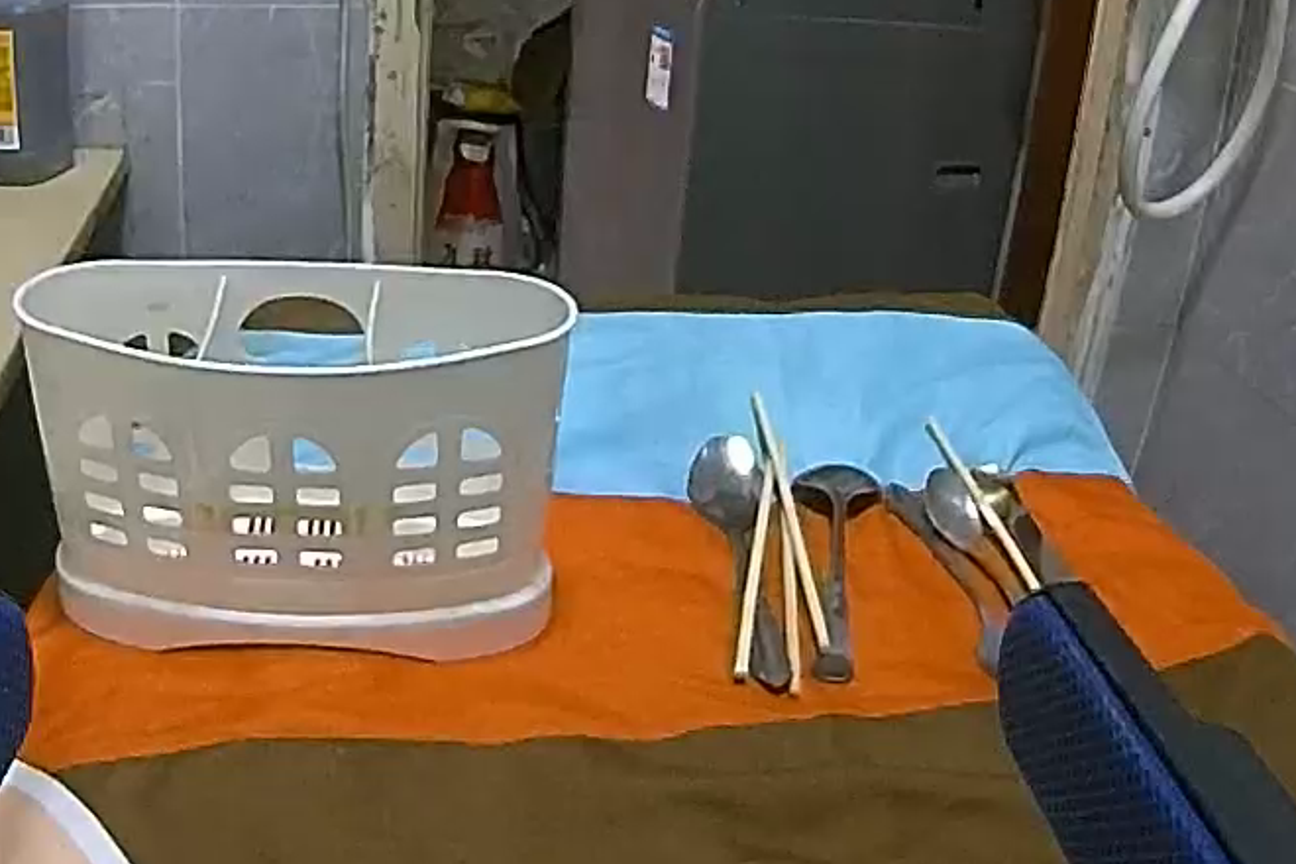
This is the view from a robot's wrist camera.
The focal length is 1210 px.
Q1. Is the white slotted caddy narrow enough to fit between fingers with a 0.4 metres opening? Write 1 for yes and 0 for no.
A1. 1

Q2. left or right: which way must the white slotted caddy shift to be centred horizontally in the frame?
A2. right

